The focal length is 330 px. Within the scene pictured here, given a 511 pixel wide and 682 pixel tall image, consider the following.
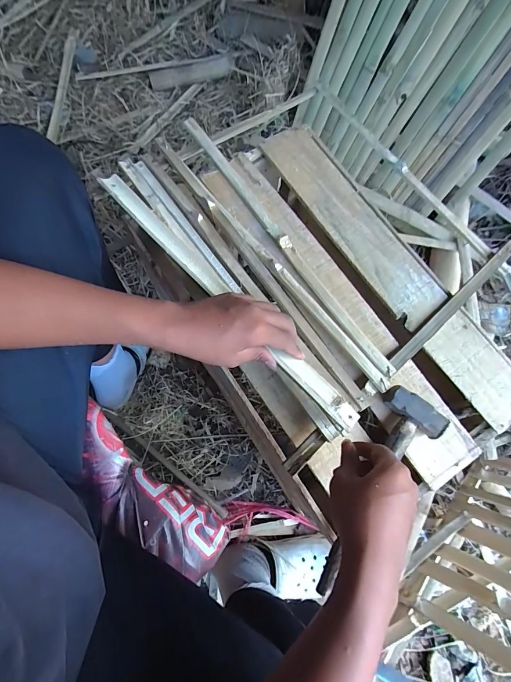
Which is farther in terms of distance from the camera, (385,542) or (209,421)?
(209,421)

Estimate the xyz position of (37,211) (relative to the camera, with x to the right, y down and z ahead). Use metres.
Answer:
(-0.256, -0.149, 0.393)

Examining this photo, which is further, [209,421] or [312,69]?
[312,69]

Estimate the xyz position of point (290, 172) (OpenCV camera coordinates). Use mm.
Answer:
(58, -284, 588)

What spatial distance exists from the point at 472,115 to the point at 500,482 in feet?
2.564

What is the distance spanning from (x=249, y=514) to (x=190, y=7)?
1340 mm

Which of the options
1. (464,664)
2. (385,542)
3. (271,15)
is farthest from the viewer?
(271,15)

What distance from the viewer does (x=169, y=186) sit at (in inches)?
21.03

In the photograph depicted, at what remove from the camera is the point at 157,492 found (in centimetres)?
50.3

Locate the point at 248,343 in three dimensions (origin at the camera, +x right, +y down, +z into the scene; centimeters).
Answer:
(-0.8, 0.5, 35.7)

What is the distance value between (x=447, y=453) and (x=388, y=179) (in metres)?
0.693

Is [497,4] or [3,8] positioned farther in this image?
[3,8]

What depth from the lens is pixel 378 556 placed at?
0.842 ft

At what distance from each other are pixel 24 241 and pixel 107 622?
49.8cm

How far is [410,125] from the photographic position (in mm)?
806

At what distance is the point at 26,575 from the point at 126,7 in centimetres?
142.2

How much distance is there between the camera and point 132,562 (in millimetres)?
437

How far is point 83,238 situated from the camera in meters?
0.426

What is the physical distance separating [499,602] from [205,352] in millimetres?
653

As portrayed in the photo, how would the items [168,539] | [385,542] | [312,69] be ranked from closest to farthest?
1. [385,542]
2. [168,539]
3. [312,69]

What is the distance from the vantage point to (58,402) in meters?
0.426

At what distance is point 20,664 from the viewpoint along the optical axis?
20.4 cm

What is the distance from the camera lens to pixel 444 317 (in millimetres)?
501
